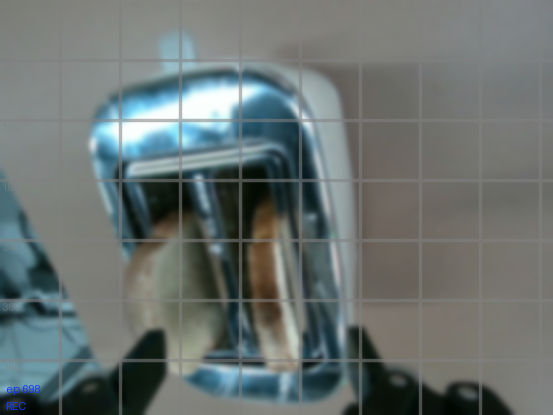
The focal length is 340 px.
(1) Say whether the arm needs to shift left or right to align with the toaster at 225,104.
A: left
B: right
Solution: A
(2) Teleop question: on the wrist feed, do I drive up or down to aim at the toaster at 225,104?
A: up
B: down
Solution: A
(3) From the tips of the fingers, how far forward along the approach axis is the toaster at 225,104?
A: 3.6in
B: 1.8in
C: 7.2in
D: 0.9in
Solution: D
